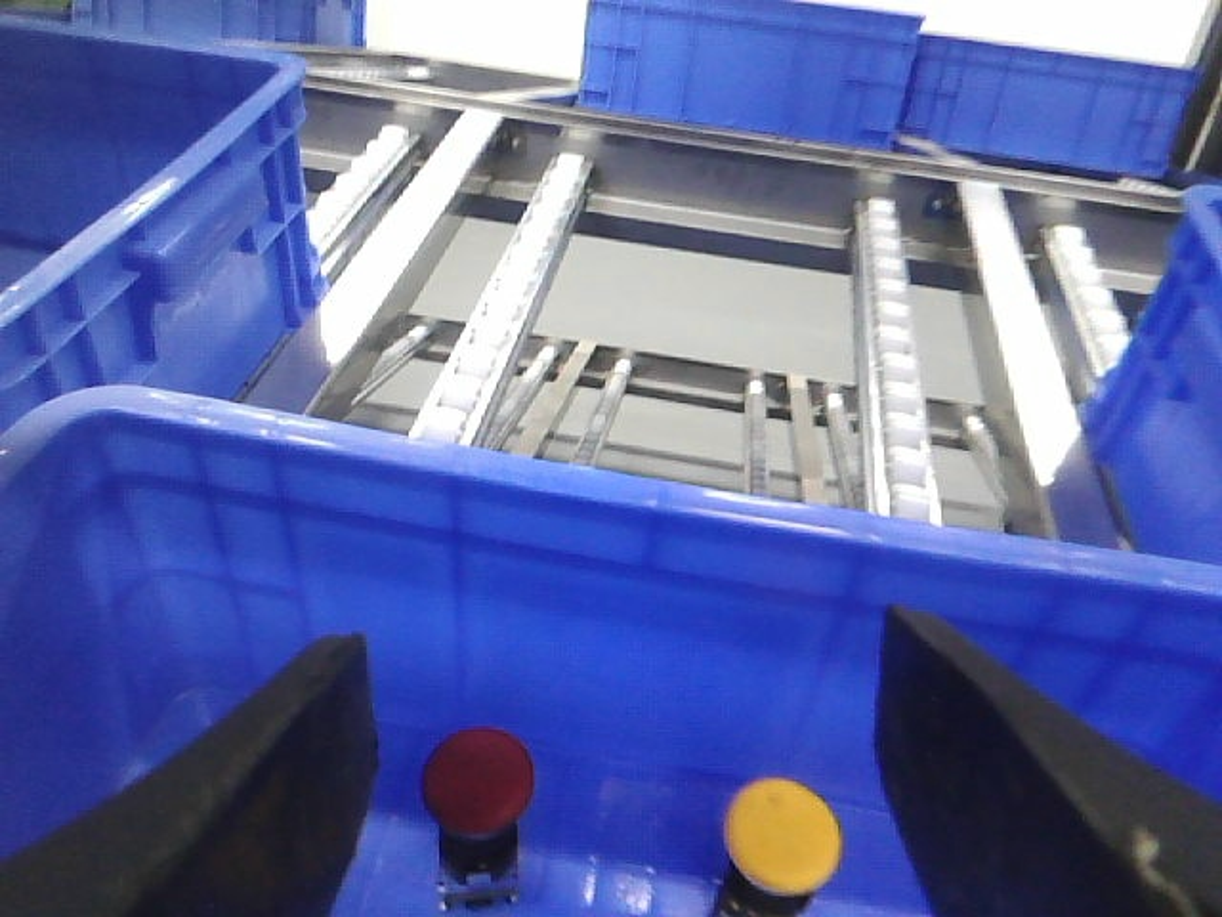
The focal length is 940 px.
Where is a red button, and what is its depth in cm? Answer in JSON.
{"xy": [478, 784], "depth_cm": 32.4}
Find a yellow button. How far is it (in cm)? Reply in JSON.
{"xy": [783, 831], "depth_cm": 31.8}
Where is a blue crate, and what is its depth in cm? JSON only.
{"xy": [812, 71], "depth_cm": 123.8}
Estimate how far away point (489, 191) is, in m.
0.942
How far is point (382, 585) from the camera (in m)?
0.358
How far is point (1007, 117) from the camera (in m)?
1.549
